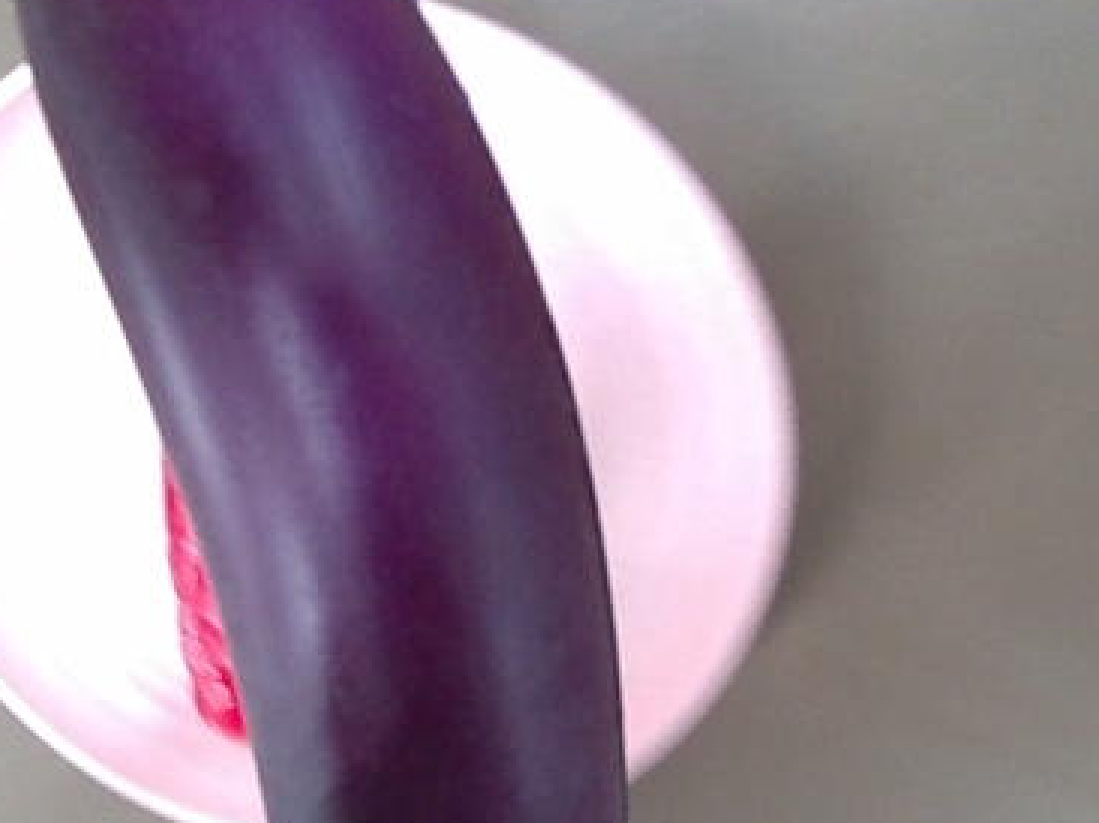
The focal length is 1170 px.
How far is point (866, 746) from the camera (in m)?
0.30
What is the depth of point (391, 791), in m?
0.10
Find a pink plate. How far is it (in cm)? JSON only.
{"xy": [16, 449], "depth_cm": 26.7}
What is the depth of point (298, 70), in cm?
8.4
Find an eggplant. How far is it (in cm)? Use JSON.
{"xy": [298, 217], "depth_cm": 8.4}
